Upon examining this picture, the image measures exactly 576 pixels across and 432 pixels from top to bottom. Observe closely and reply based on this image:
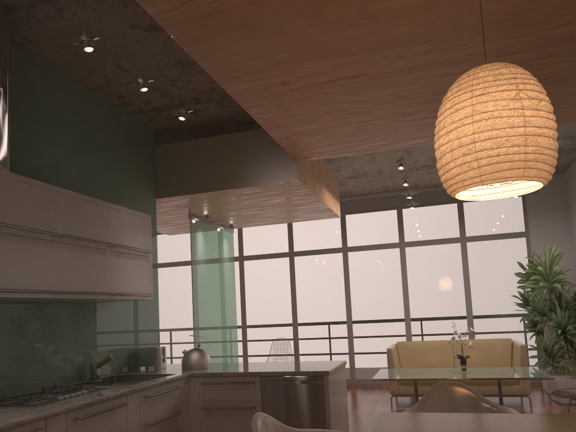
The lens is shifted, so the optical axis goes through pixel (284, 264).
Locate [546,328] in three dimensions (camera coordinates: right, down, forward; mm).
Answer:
(4221, 1031, 7998)

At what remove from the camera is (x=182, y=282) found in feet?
32.8

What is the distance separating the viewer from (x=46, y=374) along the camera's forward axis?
3610 mm

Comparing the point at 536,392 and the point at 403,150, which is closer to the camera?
the point at 403,150

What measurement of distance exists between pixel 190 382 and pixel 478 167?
3.18 metres

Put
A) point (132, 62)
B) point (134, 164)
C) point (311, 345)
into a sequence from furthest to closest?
1. point (311, 345)
2. point (134, 164)
3. point (132, 62)

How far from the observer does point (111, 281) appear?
3790 mm

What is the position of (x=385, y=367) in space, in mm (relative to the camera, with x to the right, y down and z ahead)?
(1762, 1801, 8697)

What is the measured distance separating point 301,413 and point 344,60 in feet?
8.36

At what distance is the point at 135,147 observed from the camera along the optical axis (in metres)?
4.94

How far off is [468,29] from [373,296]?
257 inches

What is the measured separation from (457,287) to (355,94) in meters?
5.87

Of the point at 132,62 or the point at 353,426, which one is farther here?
the point at 353,426

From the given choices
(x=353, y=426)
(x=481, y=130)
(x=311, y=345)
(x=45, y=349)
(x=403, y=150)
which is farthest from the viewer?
(x=311, y=345)

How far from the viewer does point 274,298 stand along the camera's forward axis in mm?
9390

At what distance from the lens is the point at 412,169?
742 cm

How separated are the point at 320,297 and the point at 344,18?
693 centimetres

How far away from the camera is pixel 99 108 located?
4.43 metres

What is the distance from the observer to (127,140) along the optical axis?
15.8ft

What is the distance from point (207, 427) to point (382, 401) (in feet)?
12.6

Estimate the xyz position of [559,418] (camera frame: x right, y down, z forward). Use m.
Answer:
(1.27, 0.72, 2.30)

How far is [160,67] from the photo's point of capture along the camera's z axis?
13.3 feet
